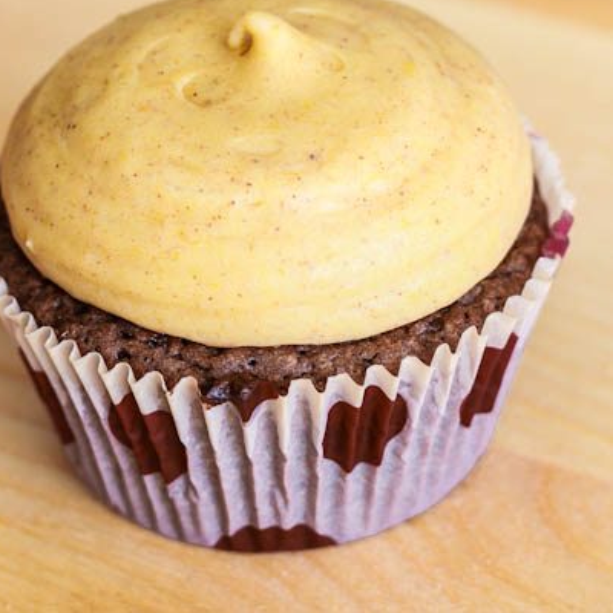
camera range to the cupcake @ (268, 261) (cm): 34
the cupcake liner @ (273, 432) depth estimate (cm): 35
